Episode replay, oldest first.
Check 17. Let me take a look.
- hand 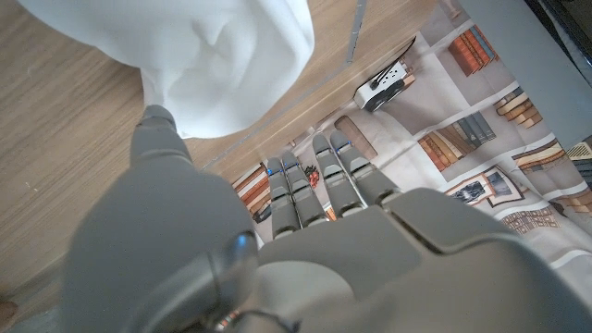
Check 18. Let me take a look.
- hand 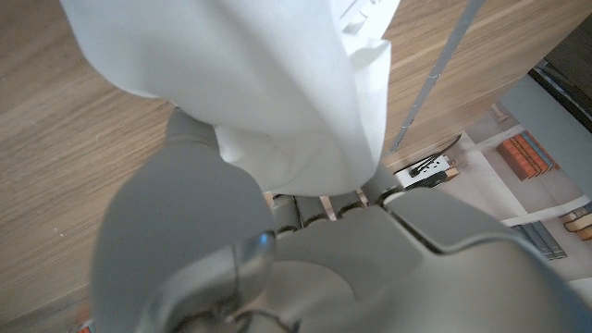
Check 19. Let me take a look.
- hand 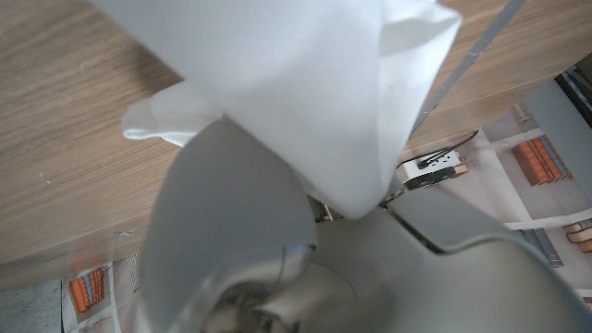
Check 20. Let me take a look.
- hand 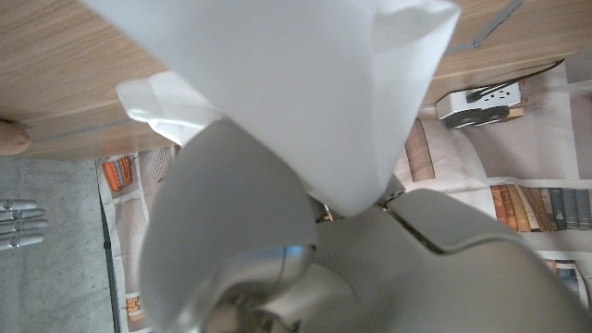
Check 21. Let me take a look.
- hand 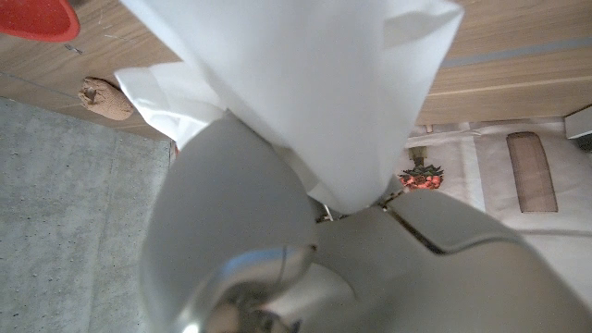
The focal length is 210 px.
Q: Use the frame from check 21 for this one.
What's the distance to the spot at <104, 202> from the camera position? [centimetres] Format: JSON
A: {"estimate_cm": 76.8}
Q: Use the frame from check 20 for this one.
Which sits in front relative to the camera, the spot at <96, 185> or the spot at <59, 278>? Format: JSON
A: {"estimate": "spot at <59, 278>"}
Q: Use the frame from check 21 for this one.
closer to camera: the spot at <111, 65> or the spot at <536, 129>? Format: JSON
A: {"estimate": "spot at <111, 65>"}
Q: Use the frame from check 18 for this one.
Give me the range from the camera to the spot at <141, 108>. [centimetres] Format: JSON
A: {"estimate_cm": 13.0}
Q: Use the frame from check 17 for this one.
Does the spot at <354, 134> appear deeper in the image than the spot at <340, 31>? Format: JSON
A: {"estimate": true}
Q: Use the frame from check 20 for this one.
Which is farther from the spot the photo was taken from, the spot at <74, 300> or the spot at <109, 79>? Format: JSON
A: {"estimate": "spot at <74, 300>"}
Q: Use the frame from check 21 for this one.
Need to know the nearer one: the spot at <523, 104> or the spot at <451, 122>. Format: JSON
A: {"estimate": "spot at <523, 104>"}
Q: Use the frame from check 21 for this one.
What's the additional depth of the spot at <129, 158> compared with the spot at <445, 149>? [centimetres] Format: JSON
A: {"estimate_cm": 33.9}
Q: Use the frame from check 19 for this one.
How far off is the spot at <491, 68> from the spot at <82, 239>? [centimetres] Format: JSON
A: {"estimate_cm": 68.9}
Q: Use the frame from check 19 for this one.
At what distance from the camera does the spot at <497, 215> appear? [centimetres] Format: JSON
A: {"estimate_cm": 55.1}
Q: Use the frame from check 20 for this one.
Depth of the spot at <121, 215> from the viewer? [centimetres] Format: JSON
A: {"estimate_cm": 83.4}
